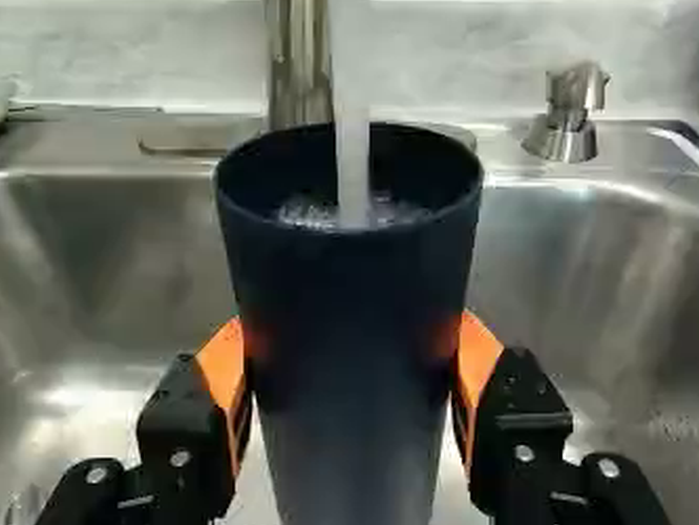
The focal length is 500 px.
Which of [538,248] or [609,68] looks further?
[609,68]

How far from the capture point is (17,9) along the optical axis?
1.363ft

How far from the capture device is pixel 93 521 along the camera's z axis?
11.3 cm

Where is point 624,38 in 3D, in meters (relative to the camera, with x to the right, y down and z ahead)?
(0.224, -0.183, 0.402)

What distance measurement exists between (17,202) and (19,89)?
150mm

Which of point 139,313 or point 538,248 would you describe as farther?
point 139,313

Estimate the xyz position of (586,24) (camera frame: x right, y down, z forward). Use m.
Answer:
(0.191, -0.193, 0.397)

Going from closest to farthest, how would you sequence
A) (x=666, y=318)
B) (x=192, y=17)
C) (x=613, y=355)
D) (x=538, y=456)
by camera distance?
(x=538, y=456) < (x=666, y=318) < (x=613, y=355) < (x=192, y=17)

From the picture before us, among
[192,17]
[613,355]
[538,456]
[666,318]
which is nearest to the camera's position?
[538,456]

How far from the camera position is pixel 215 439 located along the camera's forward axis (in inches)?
5.13

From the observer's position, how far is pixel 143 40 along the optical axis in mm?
424

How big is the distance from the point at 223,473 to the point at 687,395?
30.3cm

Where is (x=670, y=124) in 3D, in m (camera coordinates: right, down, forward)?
(0.260, -0.112, 0.403)

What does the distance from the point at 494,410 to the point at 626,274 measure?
253 mm

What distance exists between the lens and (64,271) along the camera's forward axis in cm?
40.0

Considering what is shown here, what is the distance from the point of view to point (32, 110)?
0.442 meters

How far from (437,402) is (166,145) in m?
0.317

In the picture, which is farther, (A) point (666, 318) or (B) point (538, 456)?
(A) point (666, 318)

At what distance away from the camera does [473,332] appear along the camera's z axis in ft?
0.514

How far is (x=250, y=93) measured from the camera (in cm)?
44.3

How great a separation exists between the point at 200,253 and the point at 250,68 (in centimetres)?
17.0

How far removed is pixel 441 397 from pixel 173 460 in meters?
0.070

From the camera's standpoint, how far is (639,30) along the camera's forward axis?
1.306ft
